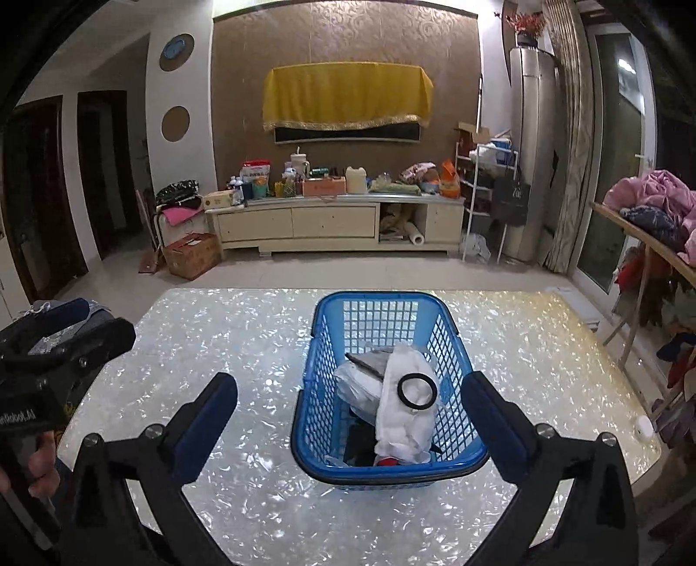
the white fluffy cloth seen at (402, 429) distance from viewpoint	24 cm
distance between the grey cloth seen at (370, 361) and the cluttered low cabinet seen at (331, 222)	143 cm
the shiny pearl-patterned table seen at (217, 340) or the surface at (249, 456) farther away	The shiny pearl-patterned table seen at (217, 340)
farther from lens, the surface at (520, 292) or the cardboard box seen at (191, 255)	The cardboard box seen at (191, 255)
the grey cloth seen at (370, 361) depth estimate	33 cm
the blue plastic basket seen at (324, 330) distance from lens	35 cm
